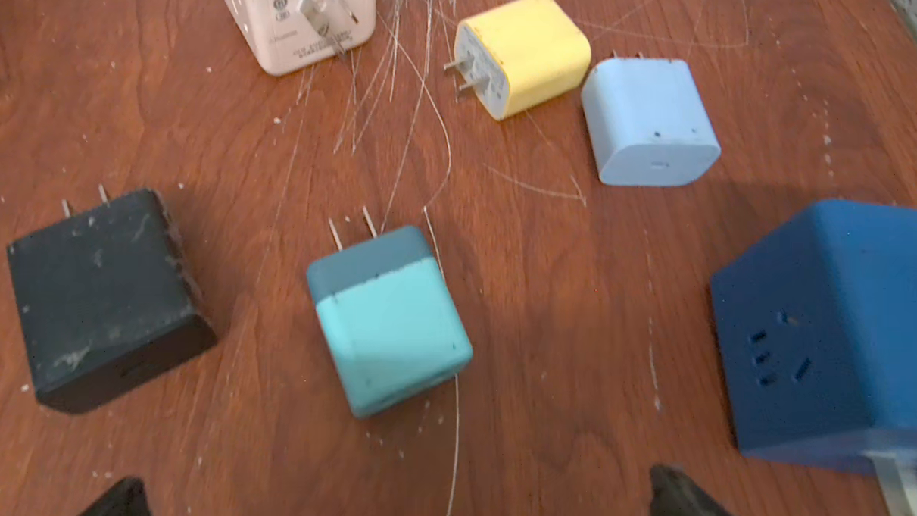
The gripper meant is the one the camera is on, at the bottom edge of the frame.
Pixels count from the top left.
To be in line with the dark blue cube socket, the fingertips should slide 125 mm to the right.
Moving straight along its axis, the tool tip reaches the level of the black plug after 59 mm.
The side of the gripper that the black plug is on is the left.
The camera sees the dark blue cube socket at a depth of 126 mm.
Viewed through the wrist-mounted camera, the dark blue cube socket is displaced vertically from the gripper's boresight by 7 mm up.
